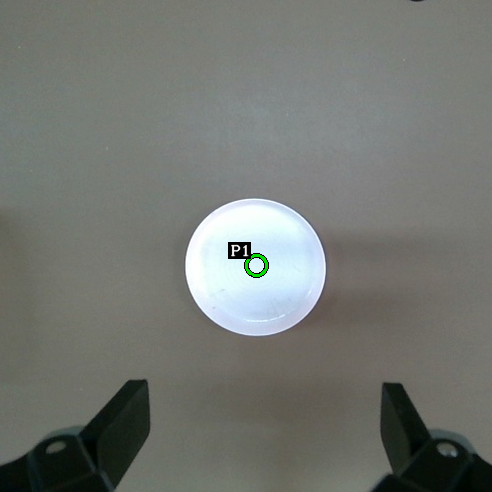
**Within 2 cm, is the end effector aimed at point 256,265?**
No.

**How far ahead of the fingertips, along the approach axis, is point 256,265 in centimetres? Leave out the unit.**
37.4

